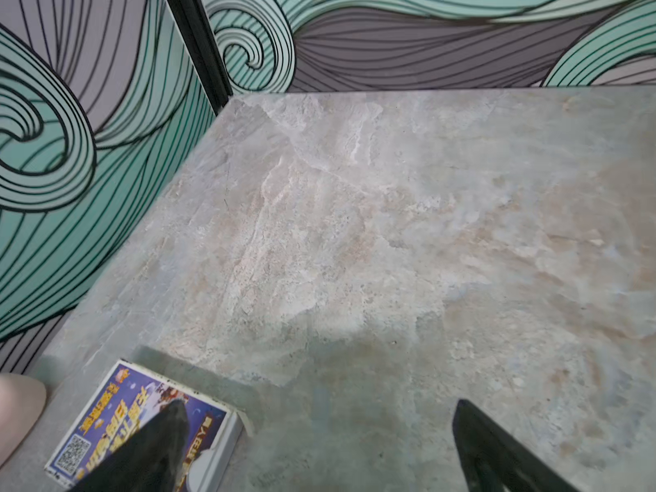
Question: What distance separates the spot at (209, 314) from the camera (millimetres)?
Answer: Roughly 204 mm from the viewpoint.

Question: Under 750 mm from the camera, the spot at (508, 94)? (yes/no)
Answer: yes

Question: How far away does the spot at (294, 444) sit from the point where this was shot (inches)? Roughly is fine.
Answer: The depth is 6 in.

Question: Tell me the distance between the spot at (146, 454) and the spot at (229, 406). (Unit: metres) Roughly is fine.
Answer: They're about 0.09 m apart.

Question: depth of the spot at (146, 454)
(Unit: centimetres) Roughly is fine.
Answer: Depth: 7 cm.

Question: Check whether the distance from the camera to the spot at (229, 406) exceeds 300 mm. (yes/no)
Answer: no

